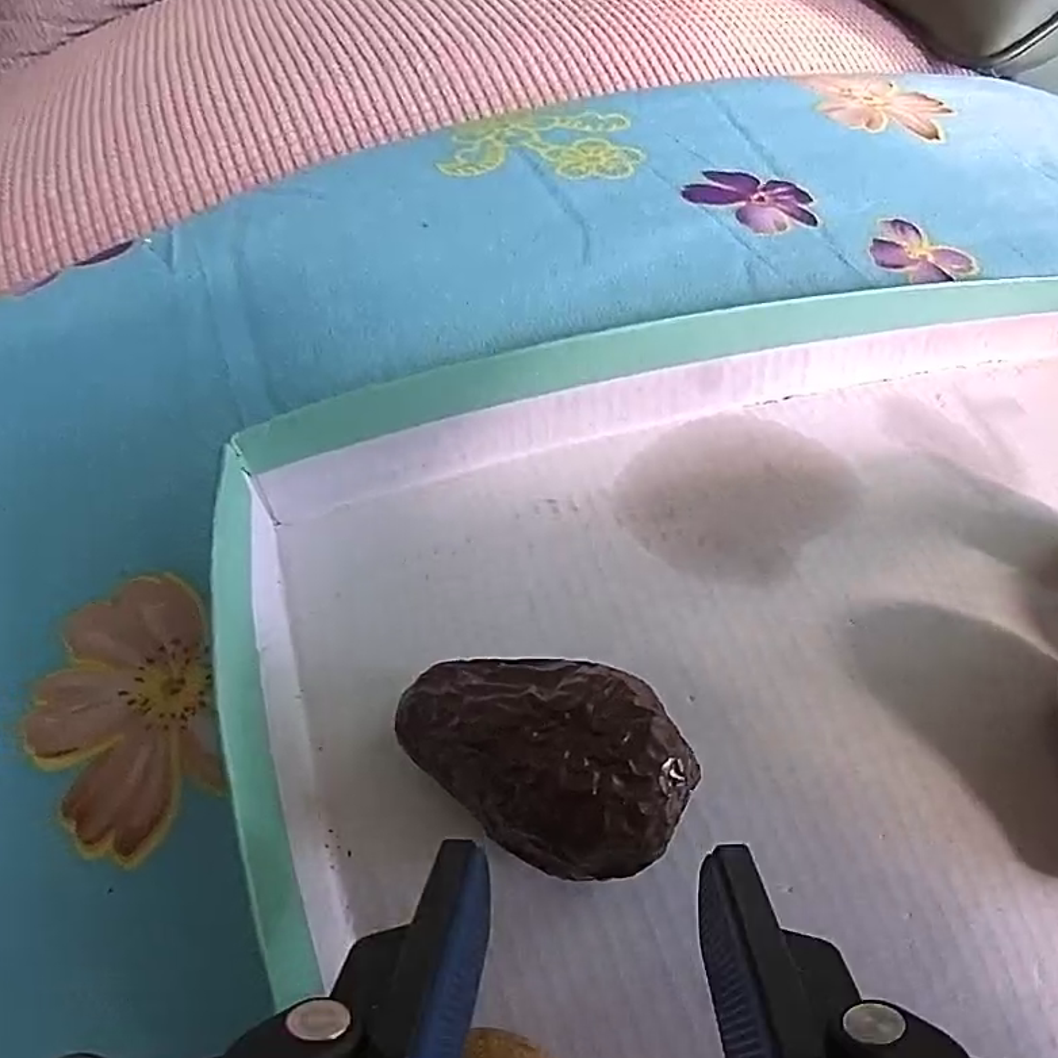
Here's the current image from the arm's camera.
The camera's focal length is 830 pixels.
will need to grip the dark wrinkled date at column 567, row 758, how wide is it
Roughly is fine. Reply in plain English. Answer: The dark wrinkled date at column 567, row 758 is roughly 5 cm across.
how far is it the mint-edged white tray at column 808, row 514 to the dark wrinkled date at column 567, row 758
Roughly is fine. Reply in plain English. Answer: The direct distance between the mint-edged white tray at column 808, row 514 and the dark wrinkled date at column 567, row 758 works out to 10 cm.
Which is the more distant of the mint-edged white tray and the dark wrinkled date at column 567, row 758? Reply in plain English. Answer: In terms of distance to the camera, between the mint-edged white tray and the dark wrinkled date at column 567, row 758 the larger belongs to the mint-edged white tray.
